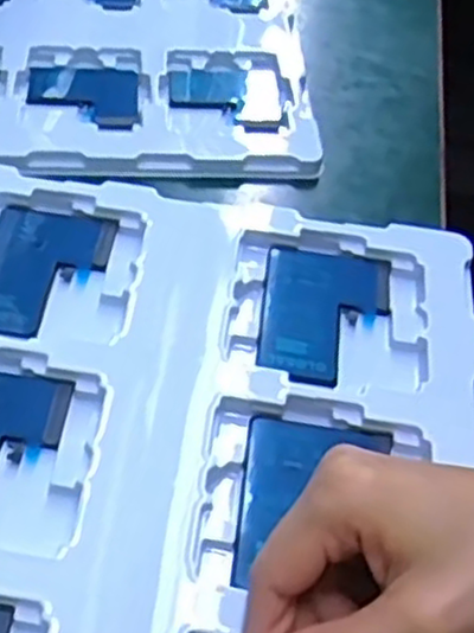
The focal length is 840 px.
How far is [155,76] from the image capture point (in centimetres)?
57.9

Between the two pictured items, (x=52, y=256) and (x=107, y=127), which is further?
(x=107, y=127)

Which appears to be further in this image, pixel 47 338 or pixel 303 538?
pixel 47 338

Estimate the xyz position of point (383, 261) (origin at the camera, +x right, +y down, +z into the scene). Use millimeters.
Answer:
(73, -28, 431)

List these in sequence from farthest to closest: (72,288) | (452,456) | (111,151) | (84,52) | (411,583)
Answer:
(84,52) > (111,151) > (72,288) > (452,456) > (411,583)

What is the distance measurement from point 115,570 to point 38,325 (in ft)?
0.404

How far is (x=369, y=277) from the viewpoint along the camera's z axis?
0.427 m

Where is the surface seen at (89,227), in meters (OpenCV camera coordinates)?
(-0.076, -0.046, 0.425)

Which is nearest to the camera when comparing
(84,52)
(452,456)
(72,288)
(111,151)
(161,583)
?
(161,583)

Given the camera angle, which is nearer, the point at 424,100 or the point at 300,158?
the point at 300,158

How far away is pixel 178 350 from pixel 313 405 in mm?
64

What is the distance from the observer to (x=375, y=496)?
0.279m

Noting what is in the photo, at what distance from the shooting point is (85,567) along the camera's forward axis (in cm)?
31.7

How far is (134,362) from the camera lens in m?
0.371

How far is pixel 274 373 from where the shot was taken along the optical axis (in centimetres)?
37.7

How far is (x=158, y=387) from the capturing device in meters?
0.361

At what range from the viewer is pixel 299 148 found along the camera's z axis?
0.549 metres

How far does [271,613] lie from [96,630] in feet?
0.220

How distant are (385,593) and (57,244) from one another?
230mm

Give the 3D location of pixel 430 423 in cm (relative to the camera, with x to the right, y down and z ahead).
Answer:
(8.2, 4.6, 37.0)

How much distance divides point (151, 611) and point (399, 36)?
1.616 ft

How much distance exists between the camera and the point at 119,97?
0.570m
